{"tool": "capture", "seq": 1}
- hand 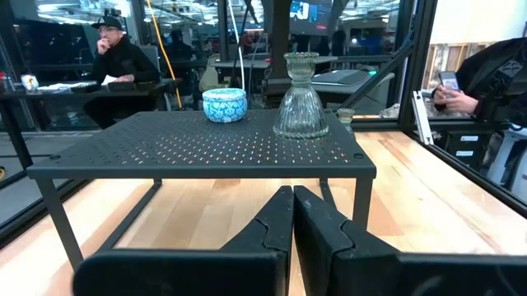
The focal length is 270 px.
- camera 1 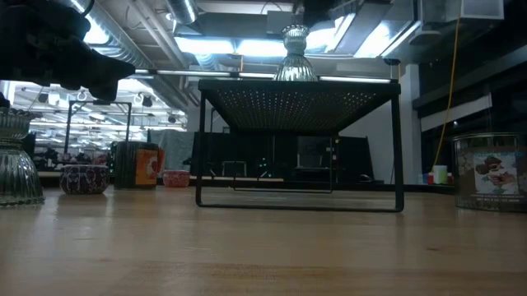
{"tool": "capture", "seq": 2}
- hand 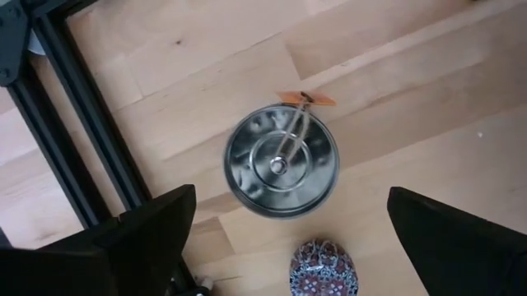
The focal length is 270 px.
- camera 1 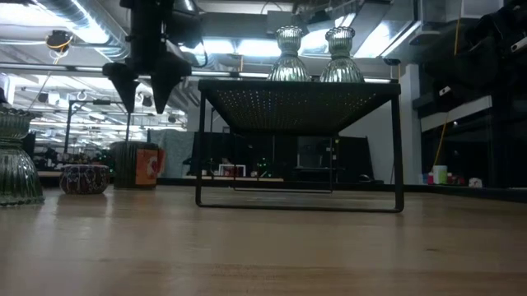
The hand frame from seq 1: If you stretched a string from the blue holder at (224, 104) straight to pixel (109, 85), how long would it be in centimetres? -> 206 centimeters
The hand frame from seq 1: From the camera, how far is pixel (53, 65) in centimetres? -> 324 centimeters
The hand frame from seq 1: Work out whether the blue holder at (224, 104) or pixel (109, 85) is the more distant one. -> pixel (109, 85)
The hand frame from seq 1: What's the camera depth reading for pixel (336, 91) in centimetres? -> 109 centimeters
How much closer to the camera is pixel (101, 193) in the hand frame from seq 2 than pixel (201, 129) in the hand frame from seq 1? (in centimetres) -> 6 centimeters
